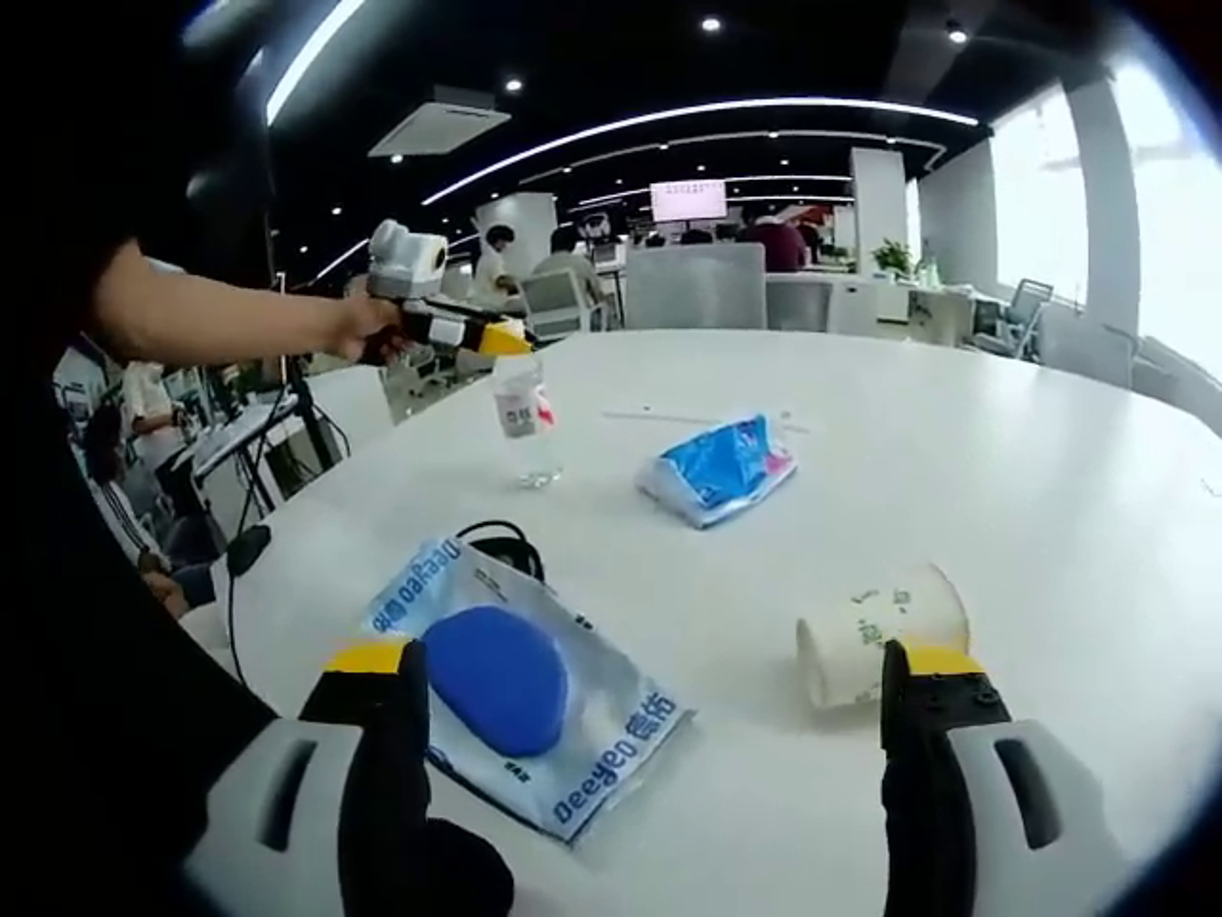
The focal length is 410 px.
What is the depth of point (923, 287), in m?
2.401
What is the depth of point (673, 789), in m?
0.160
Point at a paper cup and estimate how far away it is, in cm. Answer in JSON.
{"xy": [919, 606], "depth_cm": 16.4}
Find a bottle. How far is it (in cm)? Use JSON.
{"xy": [527, 421], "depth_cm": 41.6}
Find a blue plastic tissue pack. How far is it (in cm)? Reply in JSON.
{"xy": [718, 472], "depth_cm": 38.3}
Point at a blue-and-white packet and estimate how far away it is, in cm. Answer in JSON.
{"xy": [621, 715], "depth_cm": 19.6}
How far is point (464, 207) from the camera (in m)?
4.770
